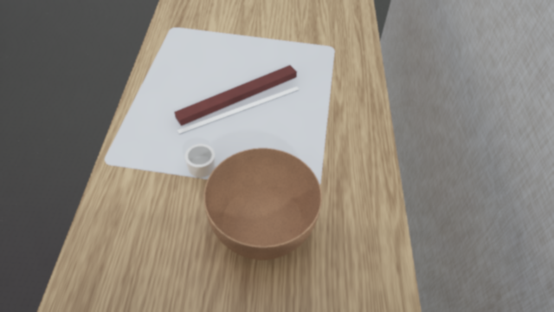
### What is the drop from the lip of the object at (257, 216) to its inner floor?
Approximately 8.4 cm

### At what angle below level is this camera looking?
Approximately 51°

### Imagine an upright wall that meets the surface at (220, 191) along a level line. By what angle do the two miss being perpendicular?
Approximately 71°

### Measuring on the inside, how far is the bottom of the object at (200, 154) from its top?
Approximately 2.8 cm

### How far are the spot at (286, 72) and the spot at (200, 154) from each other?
Approximately 28.5 cm

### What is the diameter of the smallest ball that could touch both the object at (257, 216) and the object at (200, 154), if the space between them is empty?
Approximately 4.9 cm

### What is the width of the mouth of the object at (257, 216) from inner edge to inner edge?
Approximately 18.1 cm

